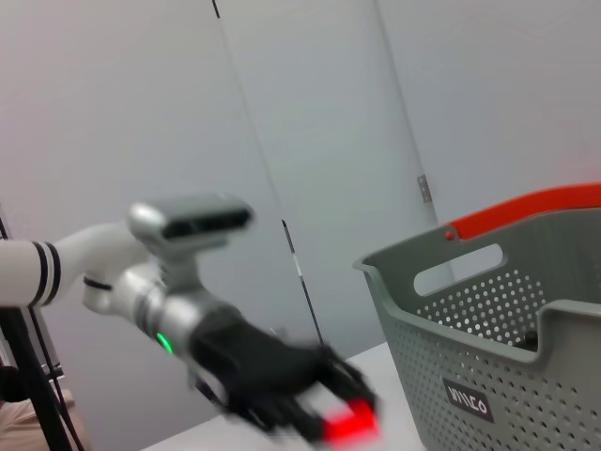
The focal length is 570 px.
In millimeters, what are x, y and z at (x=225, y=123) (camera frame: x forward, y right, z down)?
(927, -131, -169)

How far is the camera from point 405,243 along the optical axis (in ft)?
1.955

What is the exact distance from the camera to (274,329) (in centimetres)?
96.2

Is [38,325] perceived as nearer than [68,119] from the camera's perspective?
No

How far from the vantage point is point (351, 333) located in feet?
3.219

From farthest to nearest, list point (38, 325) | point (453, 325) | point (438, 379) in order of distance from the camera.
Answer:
point (38, 325) > point (453, 325) > point (438, 379)

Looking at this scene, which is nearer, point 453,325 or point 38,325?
point 453,325

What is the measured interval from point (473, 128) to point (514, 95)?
9.6 cm

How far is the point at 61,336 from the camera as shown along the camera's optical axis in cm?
92.4

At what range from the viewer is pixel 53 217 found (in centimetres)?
90.6

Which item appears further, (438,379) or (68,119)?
(68,119)

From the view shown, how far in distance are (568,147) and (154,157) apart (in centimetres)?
60.4

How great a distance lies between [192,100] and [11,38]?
283 mm

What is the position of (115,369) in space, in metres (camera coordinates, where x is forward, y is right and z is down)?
(0.935, -0.310, 0.233)

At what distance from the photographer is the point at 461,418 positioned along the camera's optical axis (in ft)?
1.451

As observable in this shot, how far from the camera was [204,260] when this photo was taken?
3.074 ft

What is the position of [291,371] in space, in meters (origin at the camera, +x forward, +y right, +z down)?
(0.457, -0.012, 0.116)

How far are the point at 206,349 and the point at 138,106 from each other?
55.5 cm

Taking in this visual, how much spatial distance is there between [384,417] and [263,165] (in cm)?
46.2

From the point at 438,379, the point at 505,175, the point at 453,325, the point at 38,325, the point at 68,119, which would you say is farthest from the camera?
the point at 38,325

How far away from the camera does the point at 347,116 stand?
3.107ft

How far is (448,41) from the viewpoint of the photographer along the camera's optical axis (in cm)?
78.7

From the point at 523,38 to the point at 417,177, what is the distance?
1.087 ft
